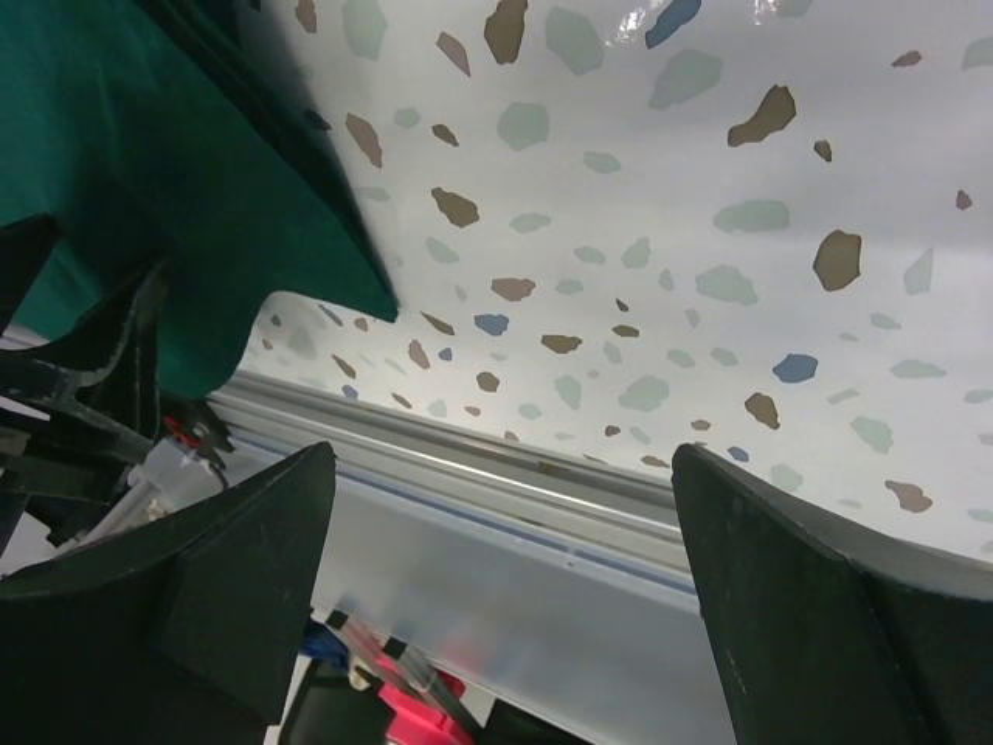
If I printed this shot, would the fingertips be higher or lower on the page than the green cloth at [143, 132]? lower
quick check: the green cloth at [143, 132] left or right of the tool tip left
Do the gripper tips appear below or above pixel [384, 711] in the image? above
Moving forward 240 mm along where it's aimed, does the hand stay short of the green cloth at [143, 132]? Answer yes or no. no
